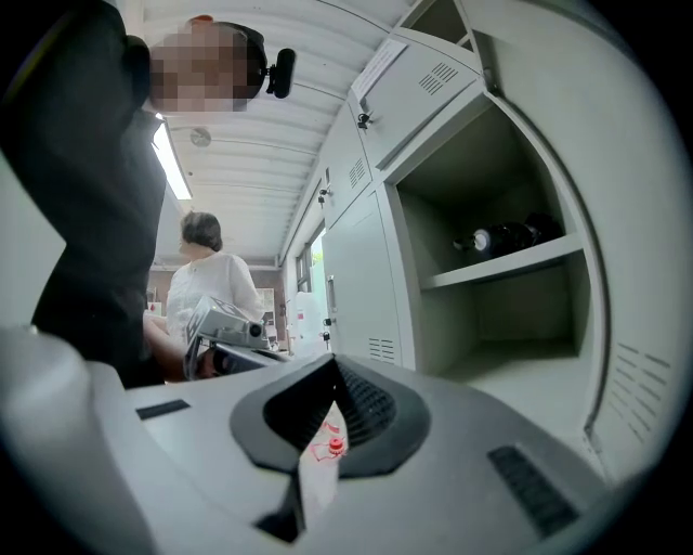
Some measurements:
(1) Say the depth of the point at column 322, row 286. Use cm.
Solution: Maybe 283.8 cm.
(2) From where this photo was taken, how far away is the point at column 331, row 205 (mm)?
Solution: Around 544 mm.
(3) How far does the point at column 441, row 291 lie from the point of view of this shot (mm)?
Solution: Roughly 332 mm.
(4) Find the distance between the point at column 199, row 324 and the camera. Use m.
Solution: The depth is 0.142 m.
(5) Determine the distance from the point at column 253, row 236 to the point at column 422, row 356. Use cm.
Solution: Just about 382.0 cm.
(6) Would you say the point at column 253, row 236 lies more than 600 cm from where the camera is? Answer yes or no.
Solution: No
